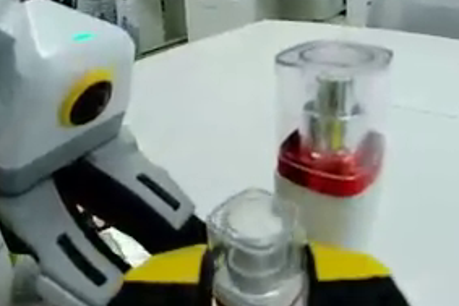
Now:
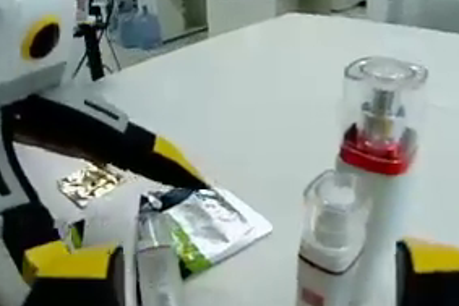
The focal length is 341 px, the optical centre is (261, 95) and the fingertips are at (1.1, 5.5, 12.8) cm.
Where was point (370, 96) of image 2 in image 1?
[314, 91]
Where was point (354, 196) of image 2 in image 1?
[283, 227]
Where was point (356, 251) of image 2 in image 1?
[291, 295]
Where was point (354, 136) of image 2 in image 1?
[296, 146]
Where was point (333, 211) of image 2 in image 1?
[248, 249]
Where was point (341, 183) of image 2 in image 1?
[272, 210]
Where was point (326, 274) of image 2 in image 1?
out of view
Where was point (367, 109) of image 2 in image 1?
[312, 109]
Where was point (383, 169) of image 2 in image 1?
[337, 188]
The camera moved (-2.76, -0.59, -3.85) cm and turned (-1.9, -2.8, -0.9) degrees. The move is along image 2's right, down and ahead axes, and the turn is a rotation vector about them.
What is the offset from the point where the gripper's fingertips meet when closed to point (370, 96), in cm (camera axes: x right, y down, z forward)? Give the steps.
Same point in image 1: (314, 91)
Lens distortion: too large to triangulate
Estimated depth ~ 15.7 cm
Right of the camera ~ 5.2 cm
Down from the camera ~ 0.0 cm
From the fingertips = (right, down, depth) - fingertips = (5.2, 0.0, 15.7) - (1.1, 5.5, 12.8) = (4.1, -5.5, 2.9) cm
Between the fingers? no
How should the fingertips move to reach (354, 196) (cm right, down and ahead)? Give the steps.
Same point in image 1: (283, 227)
Lens distortion: too large to triangulate
Estimated depth ~ 14.4 cm
Right of the camera ~ 4.2 cm
Down from the camera ~ 4.5 cm
From the fingertips = (right, down, depth) - fingertips = (4.2, 4.5, 14.4) - (1.1, 5.5, 12.8) = (3.1, -1.0, 1.6) cm
Between the fingers? no
